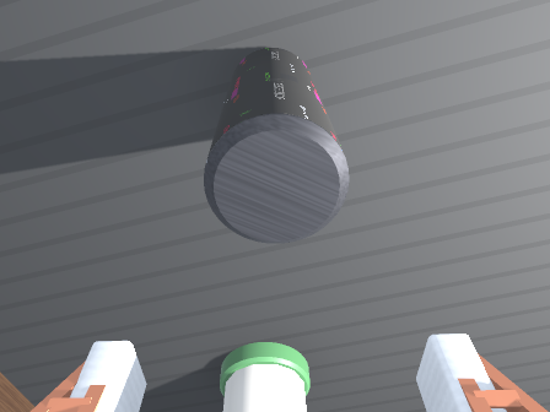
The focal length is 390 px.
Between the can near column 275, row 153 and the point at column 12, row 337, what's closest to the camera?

can near column 275, row 153

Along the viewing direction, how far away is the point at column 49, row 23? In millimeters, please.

233

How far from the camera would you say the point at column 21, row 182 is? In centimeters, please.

28.5

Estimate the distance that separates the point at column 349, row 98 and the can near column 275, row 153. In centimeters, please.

14.5

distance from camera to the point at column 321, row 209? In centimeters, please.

14.5

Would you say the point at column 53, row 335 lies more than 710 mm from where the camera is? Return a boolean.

false

